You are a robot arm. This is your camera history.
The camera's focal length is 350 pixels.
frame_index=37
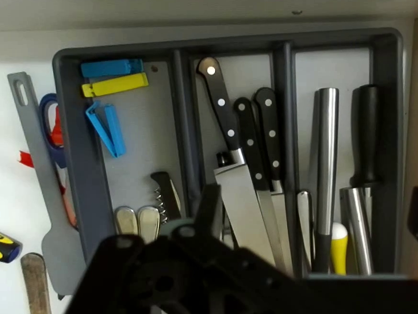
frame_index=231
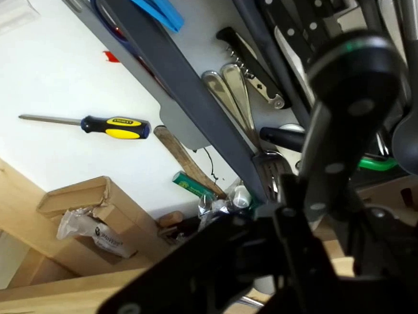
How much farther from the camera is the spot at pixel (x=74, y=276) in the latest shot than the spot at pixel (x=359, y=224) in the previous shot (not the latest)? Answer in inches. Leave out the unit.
14.5
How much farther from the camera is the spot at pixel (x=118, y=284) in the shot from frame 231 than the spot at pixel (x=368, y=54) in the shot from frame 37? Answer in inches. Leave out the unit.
5.1
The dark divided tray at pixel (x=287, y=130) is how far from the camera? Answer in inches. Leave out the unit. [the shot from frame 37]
14.2
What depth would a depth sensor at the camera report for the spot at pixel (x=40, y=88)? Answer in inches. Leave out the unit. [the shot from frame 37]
15.8
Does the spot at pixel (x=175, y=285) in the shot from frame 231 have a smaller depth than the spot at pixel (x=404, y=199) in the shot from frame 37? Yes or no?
yes
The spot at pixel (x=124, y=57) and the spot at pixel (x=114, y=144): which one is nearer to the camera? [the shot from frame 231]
spot at pixel (x=124, y=57)
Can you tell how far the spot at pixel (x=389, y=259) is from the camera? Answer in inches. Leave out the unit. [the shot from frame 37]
15.1
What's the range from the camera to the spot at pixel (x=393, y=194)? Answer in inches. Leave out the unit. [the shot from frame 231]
18.5
